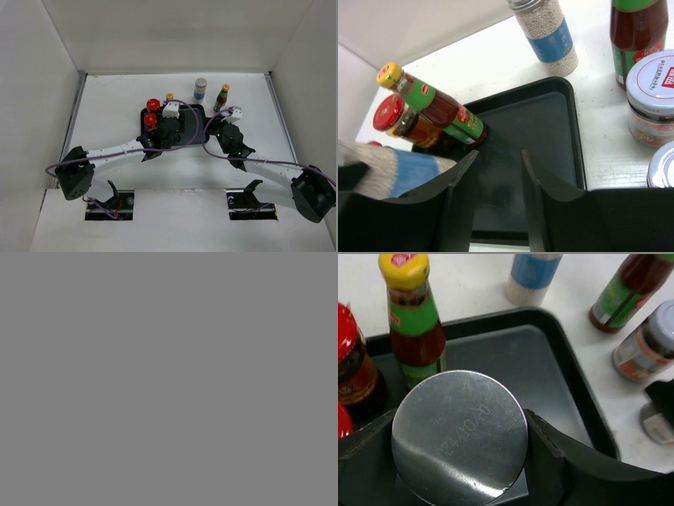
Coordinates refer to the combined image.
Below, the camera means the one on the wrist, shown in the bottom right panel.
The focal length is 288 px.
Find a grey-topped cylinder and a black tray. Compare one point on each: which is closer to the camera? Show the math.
Grey-topped cylinder: pixel (459, 457), depth ≈ 11.4 cm
Black tray: pixel (535, 372), depth ≈ 37.3 cm
Depths: 11.4 < 37.3
Closer to the camera: grey-topped cylinder
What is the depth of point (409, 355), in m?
0.26
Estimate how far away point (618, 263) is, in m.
0.47
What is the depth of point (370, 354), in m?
0.36
